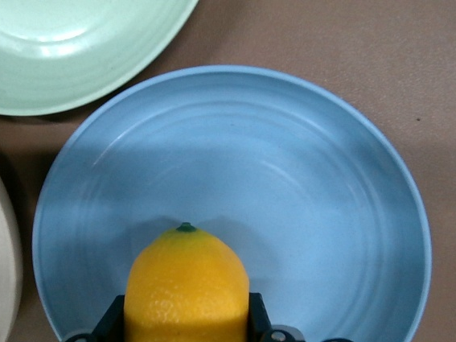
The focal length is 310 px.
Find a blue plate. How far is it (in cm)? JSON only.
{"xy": [252, 154], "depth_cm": 15.2}
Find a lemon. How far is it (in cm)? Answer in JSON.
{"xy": [187, 287], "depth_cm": 12.3}
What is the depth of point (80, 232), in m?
0.16
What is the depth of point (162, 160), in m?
0.16
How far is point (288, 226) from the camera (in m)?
0.16
